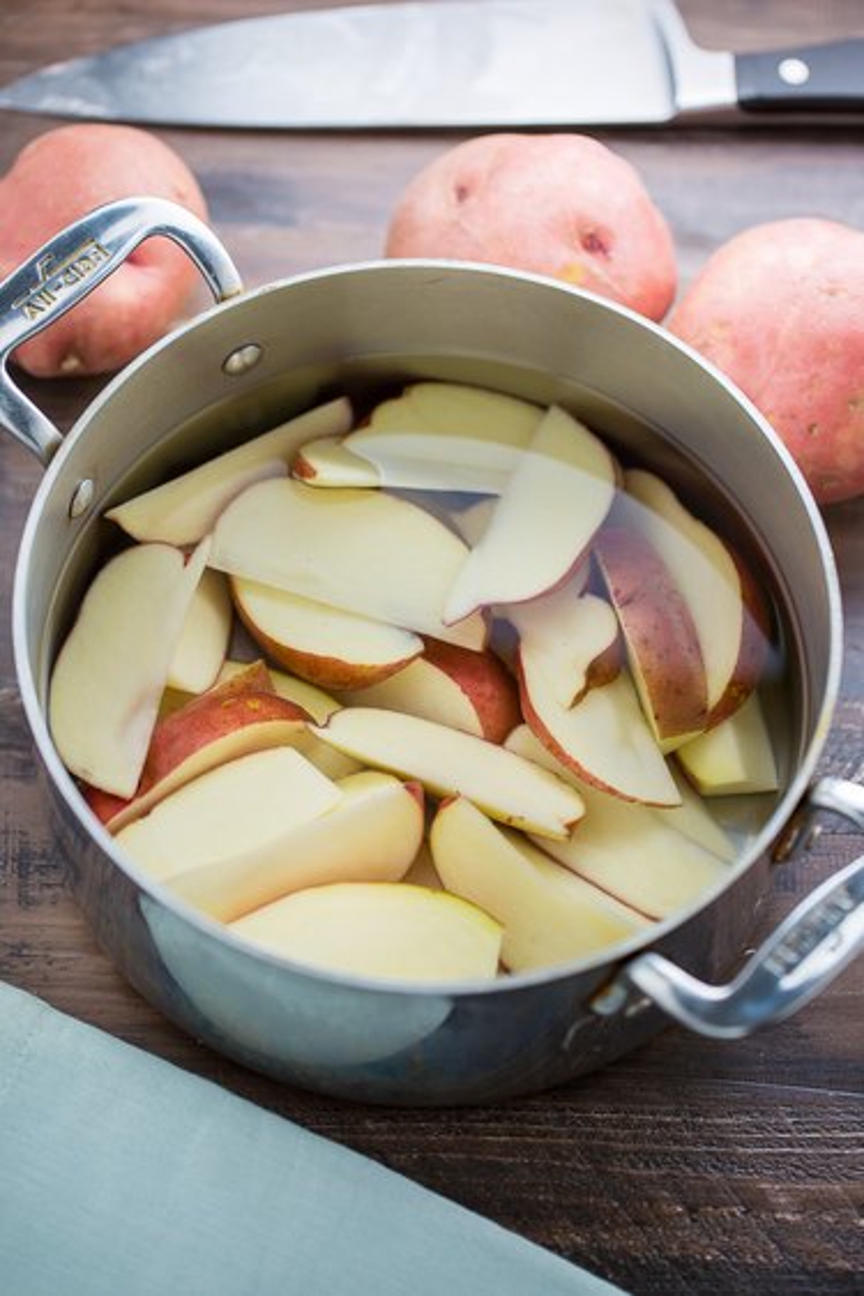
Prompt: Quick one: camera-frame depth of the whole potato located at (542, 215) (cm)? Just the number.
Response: 81.7

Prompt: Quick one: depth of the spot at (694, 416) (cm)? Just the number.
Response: 77.7

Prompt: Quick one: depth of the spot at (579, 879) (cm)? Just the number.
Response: 74.4

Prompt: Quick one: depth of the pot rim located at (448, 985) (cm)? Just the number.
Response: 64.6

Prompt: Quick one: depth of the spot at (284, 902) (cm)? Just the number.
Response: 71.9

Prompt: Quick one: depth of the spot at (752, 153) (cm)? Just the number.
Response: 89.1

